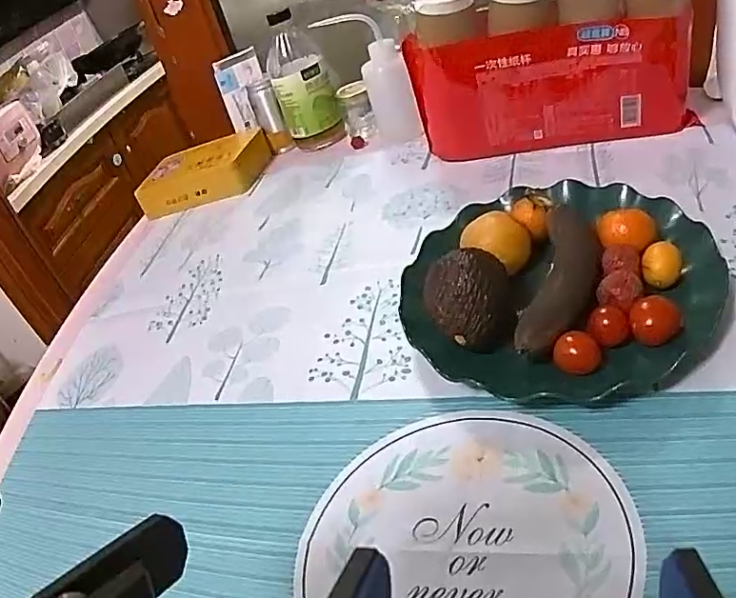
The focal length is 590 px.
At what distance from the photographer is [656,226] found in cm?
40.2

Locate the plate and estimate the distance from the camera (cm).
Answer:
[699, 348], 34.1 cm

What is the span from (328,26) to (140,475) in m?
0.55

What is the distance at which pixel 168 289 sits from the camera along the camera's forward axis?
63.0cm

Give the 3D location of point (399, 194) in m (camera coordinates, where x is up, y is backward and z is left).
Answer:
(0.109, -0.608, -0.030)

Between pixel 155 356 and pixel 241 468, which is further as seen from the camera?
pixel 155 356

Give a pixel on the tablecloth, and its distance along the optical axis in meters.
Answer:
(237, 314), 0.543 meters

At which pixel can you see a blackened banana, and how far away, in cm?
[561,295], 36.9 cm

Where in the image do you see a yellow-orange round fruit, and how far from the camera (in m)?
[496,241], 0.423 m

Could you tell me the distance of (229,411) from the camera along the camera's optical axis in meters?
0.45

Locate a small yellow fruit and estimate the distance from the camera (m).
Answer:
[663, 265], 0.372 m

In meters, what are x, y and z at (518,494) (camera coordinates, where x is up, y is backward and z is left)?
(-0.112, -0.312, -0.085)

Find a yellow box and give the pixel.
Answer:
(204, 169)

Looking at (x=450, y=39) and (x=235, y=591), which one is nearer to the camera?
(x=235, y=591)

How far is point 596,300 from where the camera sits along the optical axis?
381 mm

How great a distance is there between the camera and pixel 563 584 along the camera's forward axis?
26.3 cm

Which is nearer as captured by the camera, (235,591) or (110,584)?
(110,584)

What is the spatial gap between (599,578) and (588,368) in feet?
0.44

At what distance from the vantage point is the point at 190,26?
0.79 metres

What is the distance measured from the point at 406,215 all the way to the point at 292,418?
9.60 inches

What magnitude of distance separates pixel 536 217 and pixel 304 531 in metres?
0.29

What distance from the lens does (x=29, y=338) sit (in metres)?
1.42

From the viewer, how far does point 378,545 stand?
1.049ft
